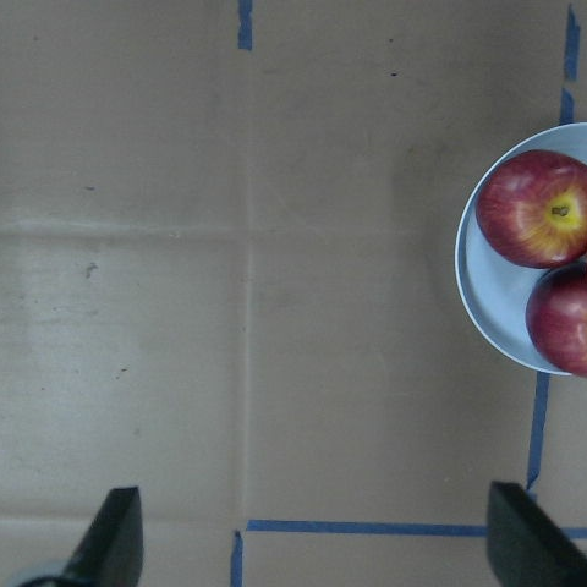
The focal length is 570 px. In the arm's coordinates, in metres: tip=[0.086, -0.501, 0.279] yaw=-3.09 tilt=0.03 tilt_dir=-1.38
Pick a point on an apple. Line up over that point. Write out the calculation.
Apple: pixel (542, 201)
Where the gripper would land: (289, 341)
Gap right in the picture ≈ 0.157 m
Gap up in the picture ≈ 0.098 m
Picture right, in the arm's axes = (cos(yaw), sin(yaw)) = (cos(-3.09), sin(-3.09)) = (-0.999, -0.052)
Picture up, in the arm's axes = (-sin(yaw), cos(yaw)) = (0.052, -0.999)
Move = gap right * picture right + gap up * picture up = 0.157 * (-0.999, -0.052) + 0.098 * (0.052, -0.999) = (-0.152, -0.106) m
Target = tip + move = (0.086, -0.501) + (-0.152, -0.106) = (-0.066, -0.607) m
Distance to move = sqrt((-0.152)^2 + (-0.106)^2) = 0.185 m
Lined up already (within 0.02 m)? 0.185 >= 0.02, so no
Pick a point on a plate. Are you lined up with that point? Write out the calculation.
Plate: pixel (495, 286)
Where the gripper would land: (289, 341)
Gap right in the picture ≈ 0.156 m
Gap up in the picture ≈ 0.040 m
Picture right, in the arm's axes = (cos(yaw), sin(yaw)) = (cos(-3.09), sin(-3.09)) = (-0.999, -0.052)
Picture up, in the arm's axes = (-sin(yaw), cos(yaw)) = (0.052, -0.999)
Move = gap right * picture right + gap up * picture up = 0.156 * (-0.999, -0.052) + 0.040 * (0.052, -0.999) = (-0.154, -0.048) m
Target = tip + move = (0.086, -0.501) + (-0.154, -0.048) = (-0.068, -0.549) m
Distance to move = sqrt((-0.154)^2 + (-0.048)^2) = 0.161 m
Lined up (within 0.02 m)? 0.161 >= 0.02, so no
